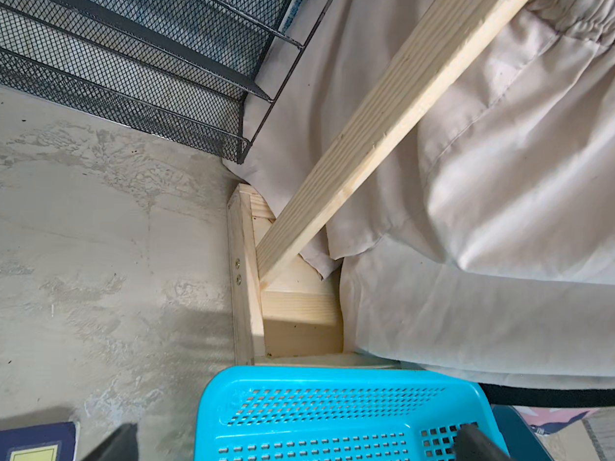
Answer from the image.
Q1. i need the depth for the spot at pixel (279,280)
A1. Somewhere near 44.2 centimetres.

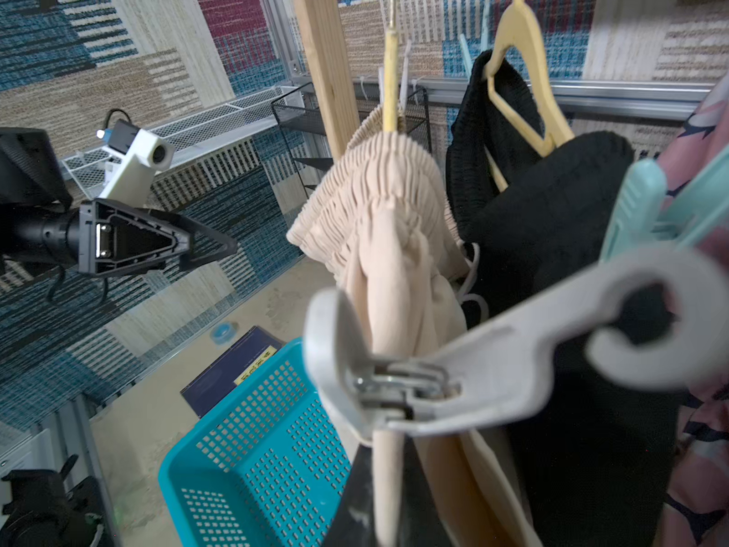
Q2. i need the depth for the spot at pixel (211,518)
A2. Somewhere near 42.4 centimetres.

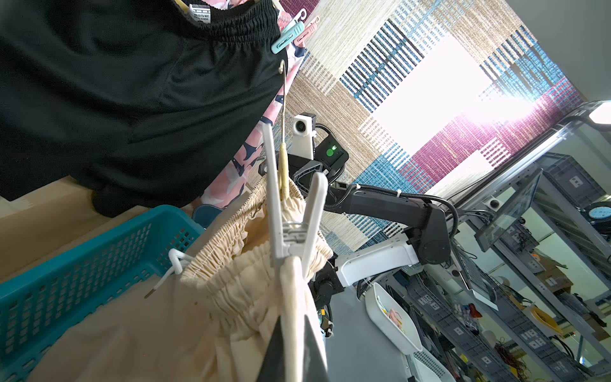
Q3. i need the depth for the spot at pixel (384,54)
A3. Somewhere near 66.3 centimetres.

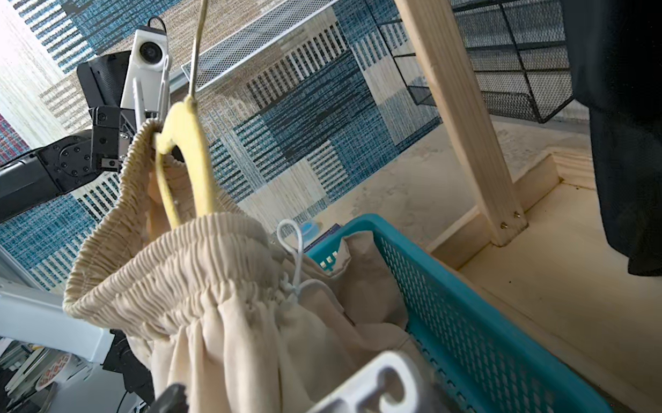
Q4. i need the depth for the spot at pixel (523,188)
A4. Somewhere near 49.9 centimetres.

